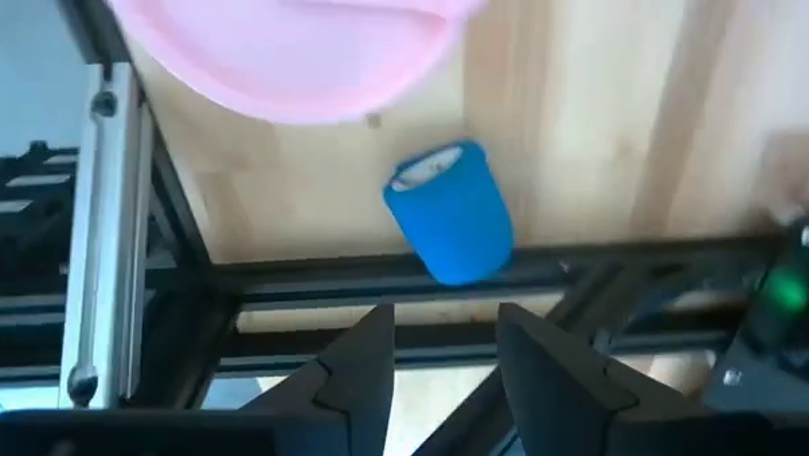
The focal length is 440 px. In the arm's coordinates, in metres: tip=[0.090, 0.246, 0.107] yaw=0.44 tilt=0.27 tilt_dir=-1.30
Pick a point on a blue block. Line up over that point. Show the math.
Blue block: at (452, 213)
Spot straight below the gripper: (439, 132)
Error right in the image ≈ 0.006 m
Error up in the image ≈ -0.024 m
Image right, in the arm's axes = (cos(yaw), sin(yaw)) = (cos(0.44), sin(0.44)) = (0.905, 0.426)
Image up, in the arm's axes = (-sin(yaw), cos(yaw)) = (-0.426, 0.905)
Move = error right × image right + error up × image up = 0.006 × (0.905, 0.426) + (-0.024) × (-0.426, 0.905) = (0.016, -0.019) m
Goal = tip + move = (0.090, 0.246) + (0.016, -0.019) = (0.106, 0.227) m
Distance to move = √(0.016² + (-0.019)²) = 0.025 m
Lined up before the move (within 0.02 m)? 0.025 ≥ 0.02, so no
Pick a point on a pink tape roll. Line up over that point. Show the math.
Pink tape roll: at (296, 54)
Spot straight below the gripper: (439, 132)
Error right in the image ≈ -0.039 m
Error up in the image ≈ 0.054 m
Image right, in the arm's axes = (cos(yaw), sin(yaw)) = (cos(0.44), sin(0.44)) = (0.905, 0.426)
Image up, in the arm's axes = (-sin(yaw), cos(yaw)) = (-0.426, 0.905)
Move = error right × image right + error up × image up = -0.039 × (0.905, 0.426) + 0.054 × (-0.426, 0.905) = (-0.058, 0.032) m
Goal = tip + move = (0.090, 0.246) + (-0.058, 0.032) = (0.032, 0.278) m
Distance to move = √((-0.058)² + 0.032²) = 0.066 m
Lined up before the move (within 0.02 m)? 0.066 ≥ 0.02, so no
